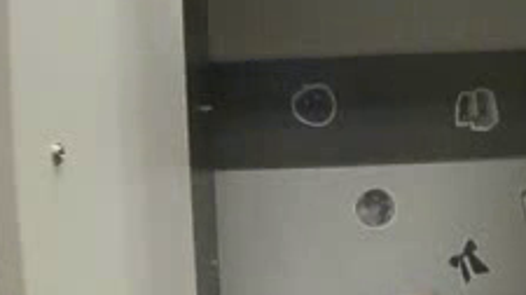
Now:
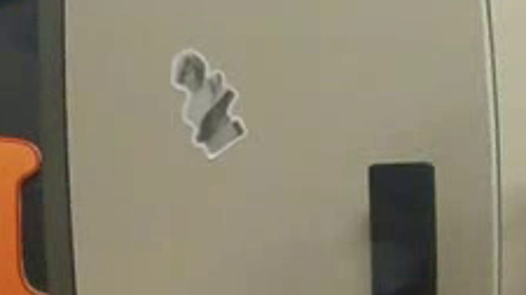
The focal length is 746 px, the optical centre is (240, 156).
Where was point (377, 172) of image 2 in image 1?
moved
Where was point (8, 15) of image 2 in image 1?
out of view
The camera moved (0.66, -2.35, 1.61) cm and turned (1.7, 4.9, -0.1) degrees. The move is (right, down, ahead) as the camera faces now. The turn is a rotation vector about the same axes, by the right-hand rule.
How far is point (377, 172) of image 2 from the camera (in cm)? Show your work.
In image 1: it moved, so can't triangulate
Depth by eye ≈ 35.7 cm
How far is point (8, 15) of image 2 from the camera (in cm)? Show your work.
In image 1: out of view, so can't triangulate
Depth by eye ≈ 98.9 cm
